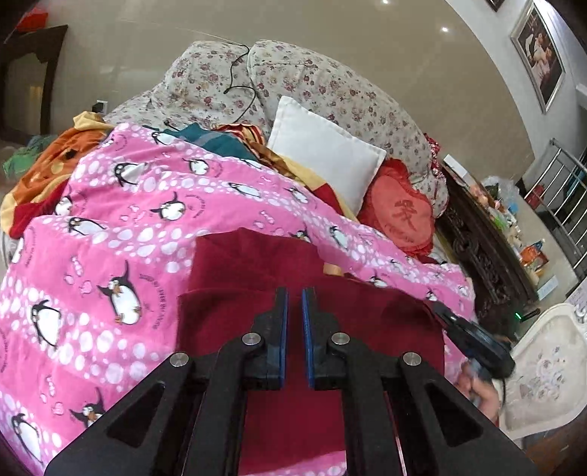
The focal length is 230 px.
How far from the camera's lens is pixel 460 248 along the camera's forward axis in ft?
3.473

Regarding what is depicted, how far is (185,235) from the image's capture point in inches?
9.32

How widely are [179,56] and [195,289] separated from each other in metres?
1.062

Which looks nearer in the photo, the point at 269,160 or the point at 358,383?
the point at 358,383

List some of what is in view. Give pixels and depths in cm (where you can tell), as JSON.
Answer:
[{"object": "pink penguin blanket", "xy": [107, 238], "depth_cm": 19.0}, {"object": "dark red garment", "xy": [230, 307]}, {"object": "round red cushion", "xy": [402, 215], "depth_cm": 81.6}, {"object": "white pillow", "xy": [326, 151], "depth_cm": 66.7}]

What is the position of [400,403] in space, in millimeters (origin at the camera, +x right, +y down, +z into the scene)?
(36, 56, 58)

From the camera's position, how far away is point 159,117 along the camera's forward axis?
0.540 meters

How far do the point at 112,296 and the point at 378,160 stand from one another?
2.780ft

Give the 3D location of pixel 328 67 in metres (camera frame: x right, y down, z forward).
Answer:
(0.119, -0.590, 0.640)

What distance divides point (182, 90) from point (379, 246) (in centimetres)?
74.1

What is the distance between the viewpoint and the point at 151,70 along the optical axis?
69.5 cm

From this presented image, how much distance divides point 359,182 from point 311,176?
0.652 ft

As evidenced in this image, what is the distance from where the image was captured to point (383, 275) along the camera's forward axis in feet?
1.451

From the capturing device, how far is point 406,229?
2.661ft

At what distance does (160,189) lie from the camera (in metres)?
0.289

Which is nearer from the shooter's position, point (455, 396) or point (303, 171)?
point (455, 396)

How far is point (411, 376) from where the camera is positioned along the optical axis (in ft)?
0.198

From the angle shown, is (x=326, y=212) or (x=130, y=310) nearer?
(x=130, y=310)
